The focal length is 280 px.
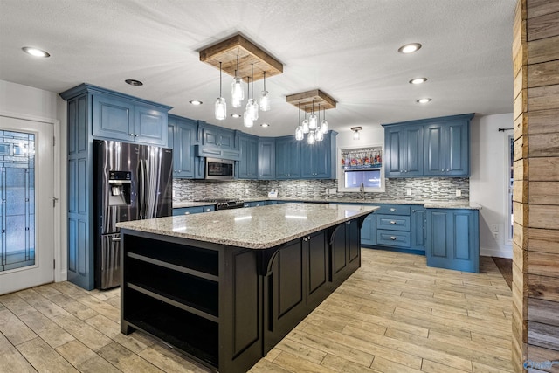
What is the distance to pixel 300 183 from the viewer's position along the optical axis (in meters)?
6.64

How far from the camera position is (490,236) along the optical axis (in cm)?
463

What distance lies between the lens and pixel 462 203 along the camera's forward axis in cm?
450

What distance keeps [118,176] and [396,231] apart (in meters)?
4.39

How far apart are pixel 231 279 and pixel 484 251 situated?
483 centimetres

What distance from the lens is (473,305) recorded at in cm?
274

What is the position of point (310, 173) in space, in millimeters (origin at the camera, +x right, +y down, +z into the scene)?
(684, -289, 6105)

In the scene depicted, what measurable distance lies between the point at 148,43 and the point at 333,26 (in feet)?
4.79

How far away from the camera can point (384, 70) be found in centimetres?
273

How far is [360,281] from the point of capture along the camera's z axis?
341 centimetres

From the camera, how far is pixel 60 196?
11.5 feet

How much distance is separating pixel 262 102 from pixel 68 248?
3.14 meters

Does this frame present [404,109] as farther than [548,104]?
Yes

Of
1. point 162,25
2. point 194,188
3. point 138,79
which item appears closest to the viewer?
point 162,25

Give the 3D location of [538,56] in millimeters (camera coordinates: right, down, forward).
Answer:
(1481, -744, 1583)

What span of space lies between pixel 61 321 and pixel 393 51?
372 cm

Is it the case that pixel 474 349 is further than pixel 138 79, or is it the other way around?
pixel 138 79

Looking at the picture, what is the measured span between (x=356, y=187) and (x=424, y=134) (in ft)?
5.57

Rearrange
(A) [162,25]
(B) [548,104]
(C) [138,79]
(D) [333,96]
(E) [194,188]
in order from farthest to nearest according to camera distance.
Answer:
(E) [194,188] > (D) [333,96] > (C) [138,79] > (A) [162,25] > (B) [548,104]

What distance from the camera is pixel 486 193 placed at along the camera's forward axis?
15.2ft

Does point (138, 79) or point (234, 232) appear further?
point (138, 79)

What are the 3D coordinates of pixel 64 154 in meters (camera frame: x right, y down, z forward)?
(-2.72, -0.41, 3.50)

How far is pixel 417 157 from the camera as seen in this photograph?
193 inches
